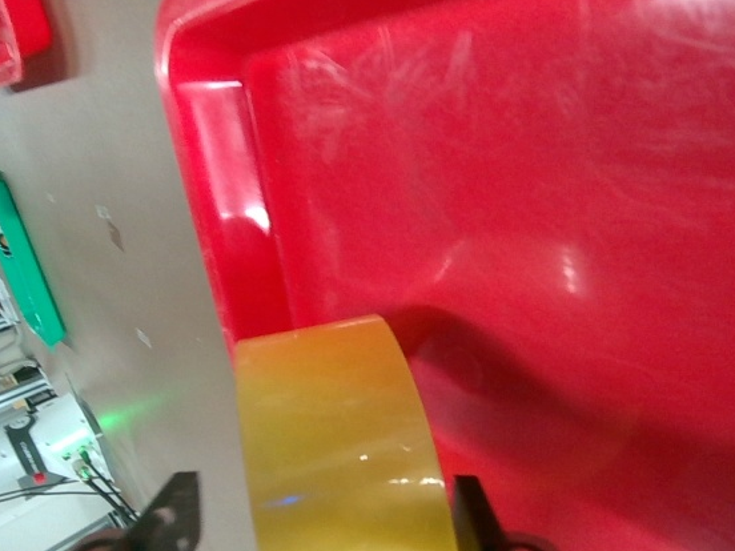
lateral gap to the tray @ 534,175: Right 56mm.
